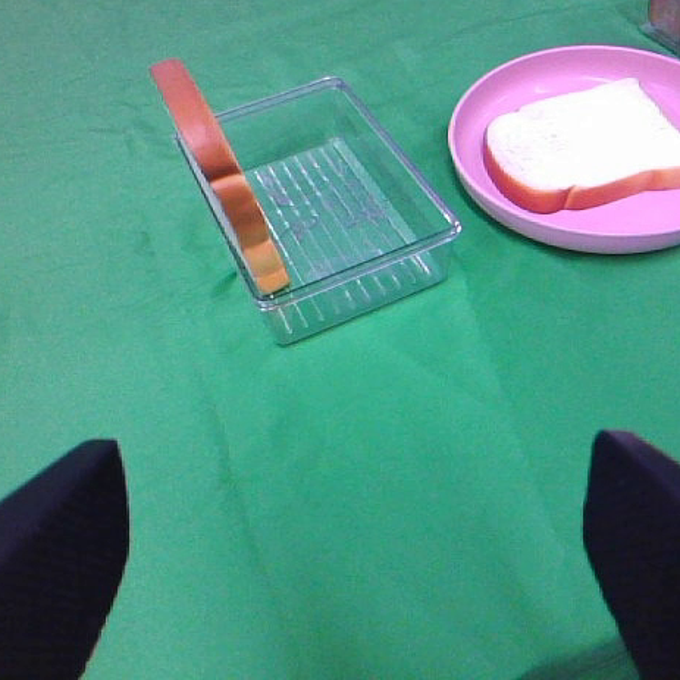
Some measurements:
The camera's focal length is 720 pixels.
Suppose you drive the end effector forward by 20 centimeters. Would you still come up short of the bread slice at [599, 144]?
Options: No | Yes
Yes
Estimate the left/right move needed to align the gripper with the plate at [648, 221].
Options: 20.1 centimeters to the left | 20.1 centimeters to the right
20.1 centimeters to the right
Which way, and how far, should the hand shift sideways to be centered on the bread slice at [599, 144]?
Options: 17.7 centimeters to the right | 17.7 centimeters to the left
17.7 centimeters to the right
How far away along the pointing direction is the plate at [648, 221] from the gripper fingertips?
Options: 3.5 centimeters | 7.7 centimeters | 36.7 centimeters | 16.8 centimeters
36.7 centimeters
